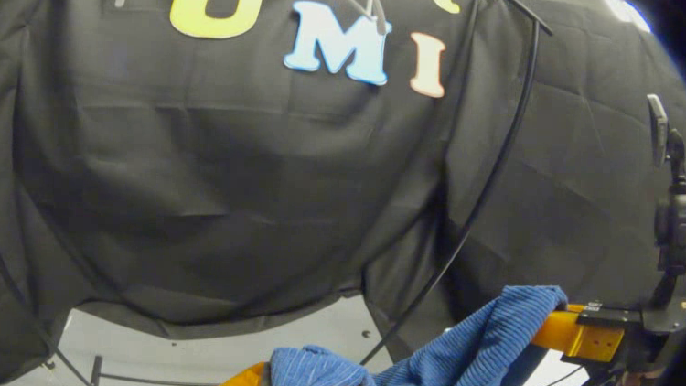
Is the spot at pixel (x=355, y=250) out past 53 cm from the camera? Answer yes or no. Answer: yes
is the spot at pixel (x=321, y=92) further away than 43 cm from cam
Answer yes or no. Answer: yes
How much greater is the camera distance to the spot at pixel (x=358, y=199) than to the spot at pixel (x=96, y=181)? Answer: approx. 48.4 cm
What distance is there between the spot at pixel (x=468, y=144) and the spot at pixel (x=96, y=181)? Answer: approx. 143.8 cm
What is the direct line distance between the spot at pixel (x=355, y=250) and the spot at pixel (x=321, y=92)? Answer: approx. 74.0 cm
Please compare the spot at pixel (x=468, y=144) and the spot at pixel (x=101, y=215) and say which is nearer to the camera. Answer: the spot at pixel (x=101, y=215)
